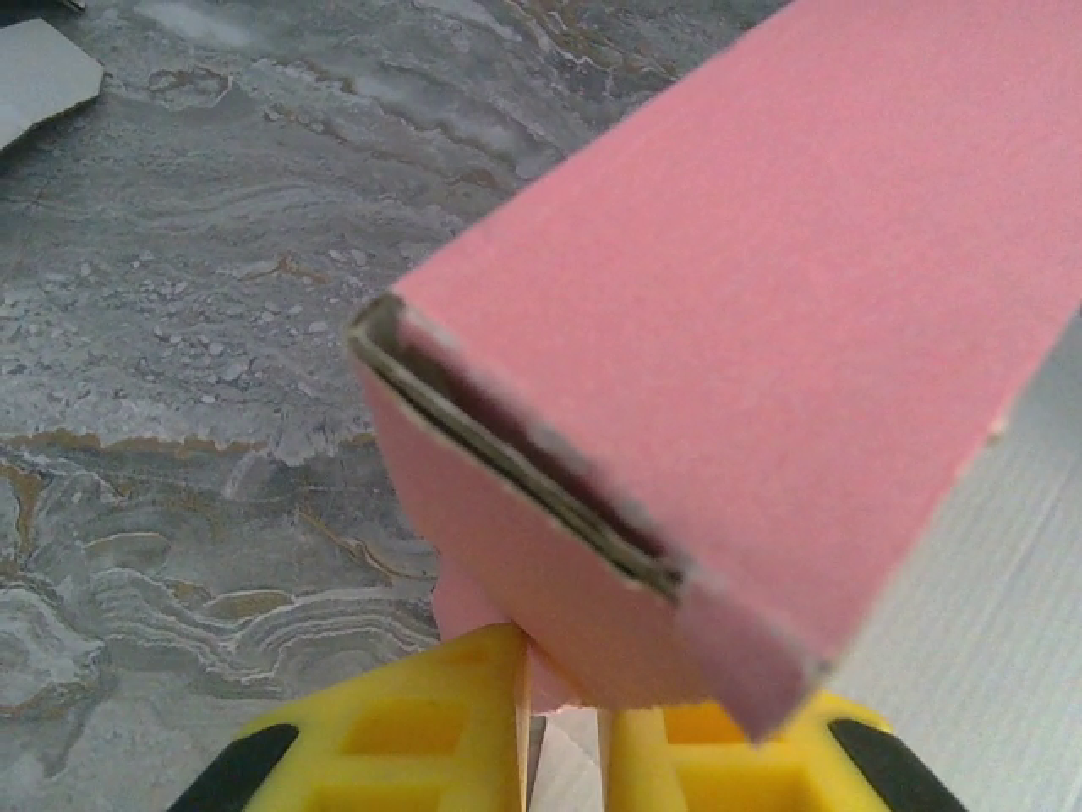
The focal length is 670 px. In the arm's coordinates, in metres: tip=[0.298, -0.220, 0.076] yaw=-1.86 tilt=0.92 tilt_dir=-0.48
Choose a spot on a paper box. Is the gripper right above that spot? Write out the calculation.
Paper box: at (688, 389)
Spot straight below the gripper: (558, 656)
Offset right in the image ≈ -0.006 m (measured in the arm's xy plane; from this camera angle, the point appears right of the landing spot)
Offset up in the image ≈ 0.011 m
Image right, in the arm's axes = (cos(yaw), sin(yaw)) = (cos(-1.86), sin(-1.86)) = (-0.285, -0.958)
Image up, in the arm's axes = (-sin(yaw), cos(yaw)) = (0.958, -0.285)
Move = offset right × image right + offset up × image up = -0.006 × (-0.285, -0.958) + 0.011 × (0.958, -0.285) = (0.012, 0.003) m
Goal = tip + move = (0.298, -0.220) + (0.012, 0.003) = (0.310, -0.217) m
Distance to move = √(0.012² + 0.003²) = 0.012 m
Lined up (within 0.02 m)? 0.012 < 0.02, so yes
